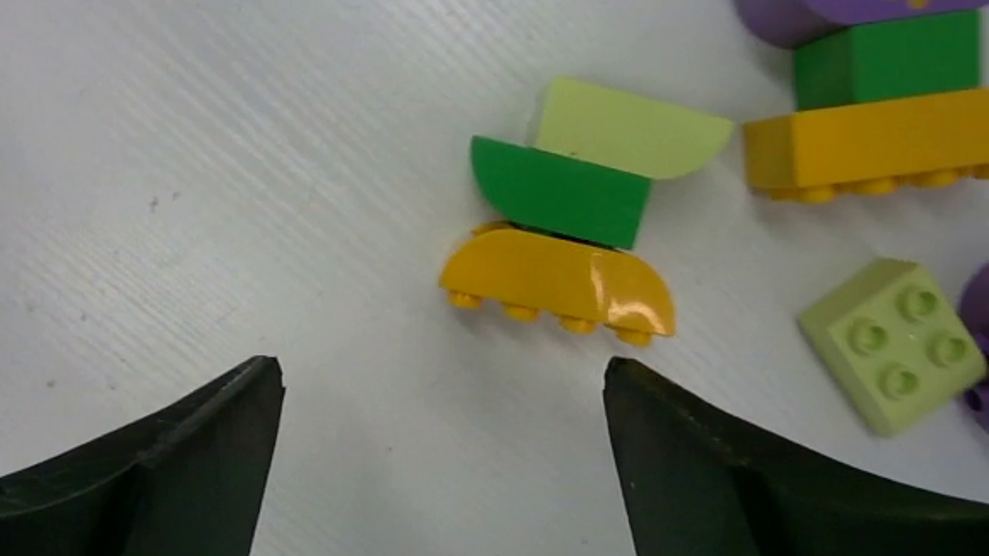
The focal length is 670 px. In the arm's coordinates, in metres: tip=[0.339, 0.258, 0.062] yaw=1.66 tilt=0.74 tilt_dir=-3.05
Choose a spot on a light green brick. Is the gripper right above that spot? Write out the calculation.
Light green brick: at (889, 335)
Where the gripper would land: (444, 324)
Error right in the image ≈ 0.122 m
Error up in the image ≈ 0.000 m
Image right, in the arm's axes = (cos(yaw), sin(yaw)) = (cos(1.66), sin(1.66)) = (-0.089, 0.996)
Image up, in the arm's axes = (-sin(yaw), cos(yaw)) = (-0.996, -0.089)
Move = error right × image right + error up × image up = 0.122 × (-0.089, 0.996) + 0.000 × (-0.996, -0.089) = (-0.011, 0.122) m
New position = tip + move = (0.339, 0.258) + (-0.011, 0.122) = (0.328, 0.380) m
Length of the move = √((-0.011)² + 0.122²) = 0.122 m
Lined up (within 0.02 m)? 0.122 ≥ 0.02, so no
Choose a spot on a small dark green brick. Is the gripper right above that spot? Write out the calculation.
Small dark green brick: at (923, 55)
Where the gripper would land: (444, 324)
Error right in the image ≈ 0.120 m
Error up in the image ≈ 0.073 m
Image right, in the arm's axes = (cos(yaw), sin(yaw)) = (cos(1.66), sin(1.66)) = (-0.089, 0.996)
Image up, in the arm's axes = (-sin(yaw), cos(yaw)) = (-0.996, -0.089)
Move = error right × image right + error up × image up = 0.120 × (-0.089, 0.996) + 0.073 × (-0.996, -0.089) = (-0.083, 0.113) m
New position = tip + move = (0.339, 0.258) + (-0.083, 0.113) = (0.256, 0.371) m
Length of the move = √((-0.083)² + 0.113²) = 0.140 m
Lined up (within 0.02 m)? 0.140 ≥ 0.02, so no
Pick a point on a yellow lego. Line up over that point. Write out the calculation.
Yellow lego: at (870, 148)
Where the gripper would land: (444, 324)
Error right in the image ≈ 0.108 m
Error up in the image ≈ 0.050 m
Image right, in the arm's axes = (cos(yaw), sin(yaw)) = (cos(1.66), sin(1.66)) = (-0.089, 0.996)
Image up, in the arm's axes = (-sin(yaw), cos(yaw)) = (-0.996, -0.089)
Move = error right × image right + error up × image up = 0.108 × (-0.089, 0.996) + 0.050 × (-0.996, -0.089) = (-0.059, 0.103) m
New position = tip + move = (0.339, 0.258) + (-0.059, 0.103) = (0.280, 0.361) m
Length of the move = √((-0.059)² + 0.103²) = 0.119 m
Lined up before moving (within 0.02 m)? 0.119 ≥ 0.02, so no
